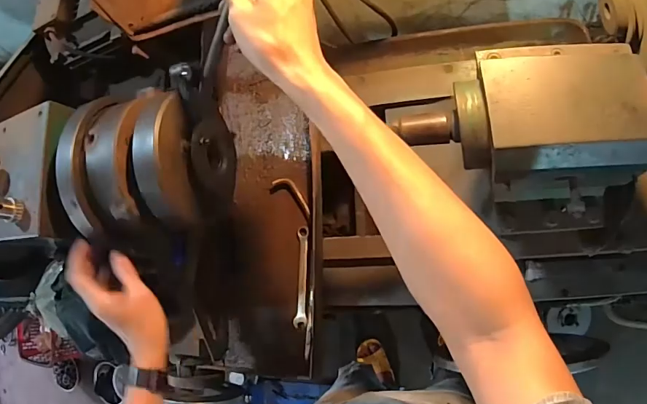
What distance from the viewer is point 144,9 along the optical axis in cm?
52.5

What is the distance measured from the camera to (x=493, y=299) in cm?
27.4

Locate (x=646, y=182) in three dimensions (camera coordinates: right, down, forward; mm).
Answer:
(391, -31, 433)

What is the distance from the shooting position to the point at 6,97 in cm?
64.5

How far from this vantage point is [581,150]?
11.86 inches

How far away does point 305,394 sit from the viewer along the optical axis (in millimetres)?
1302

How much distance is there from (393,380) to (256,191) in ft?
2.97

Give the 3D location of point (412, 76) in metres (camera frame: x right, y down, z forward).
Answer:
(0.126, -0.173, 0.594)

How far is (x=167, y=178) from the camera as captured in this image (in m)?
0.41

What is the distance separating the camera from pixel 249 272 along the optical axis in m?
0.62

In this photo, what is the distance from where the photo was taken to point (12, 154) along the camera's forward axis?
18.16 inches

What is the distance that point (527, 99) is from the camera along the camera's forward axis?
315 mm

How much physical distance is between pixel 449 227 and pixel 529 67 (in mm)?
152

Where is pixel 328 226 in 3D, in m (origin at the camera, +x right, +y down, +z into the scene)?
(0.007, 0.033, 0.614)

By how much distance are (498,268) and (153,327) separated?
1.098ft

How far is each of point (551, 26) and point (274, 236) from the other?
67.8 cm
